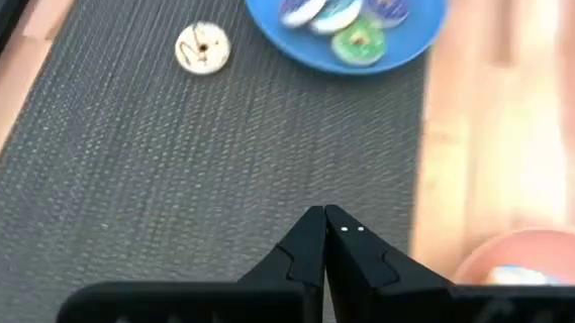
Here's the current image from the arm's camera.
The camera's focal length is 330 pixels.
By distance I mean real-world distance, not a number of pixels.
how far apart the spot at pixel <273, 253> and the spot at pixel <250, 148> 21.6 cm
how far apart the spot at pixel <18, 63> and the spot at pixel <488, 216> 43.4 cm
how far apart the spot at pixel <232, 226> and the spot at pixel <458, 59> 26.5 cm
Looking at this photo, what's the depth of the spot at pixel <458, 59>? 31.5 cm
How far away from the viewer does the spot at pixel <18, 63> sit? 29.5 cm
